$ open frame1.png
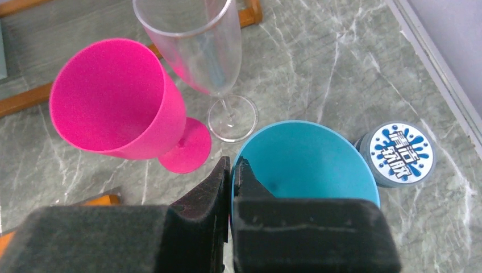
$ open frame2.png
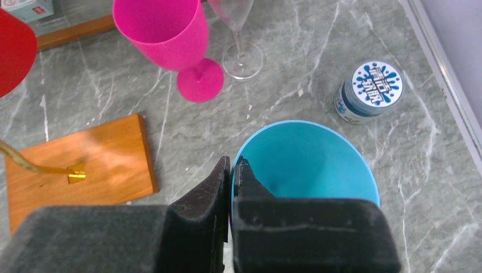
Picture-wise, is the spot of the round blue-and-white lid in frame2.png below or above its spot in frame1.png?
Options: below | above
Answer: above
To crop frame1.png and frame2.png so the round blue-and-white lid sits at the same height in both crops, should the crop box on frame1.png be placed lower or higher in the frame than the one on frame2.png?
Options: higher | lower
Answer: lower
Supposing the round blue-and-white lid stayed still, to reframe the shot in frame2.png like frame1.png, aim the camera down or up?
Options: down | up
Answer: up
